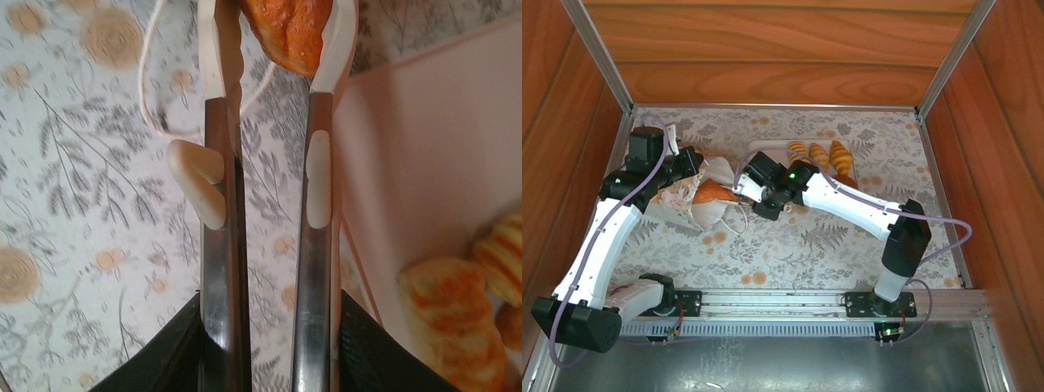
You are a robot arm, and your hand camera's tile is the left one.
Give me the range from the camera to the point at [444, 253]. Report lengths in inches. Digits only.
10.8
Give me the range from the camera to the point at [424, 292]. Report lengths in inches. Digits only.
9.4
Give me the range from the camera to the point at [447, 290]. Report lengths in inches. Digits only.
9.1
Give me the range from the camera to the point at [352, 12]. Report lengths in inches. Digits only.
4.0
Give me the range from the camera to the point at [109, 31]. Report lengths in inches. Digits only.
8.5
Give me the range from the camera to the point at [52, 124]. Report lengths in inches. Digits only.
8.5
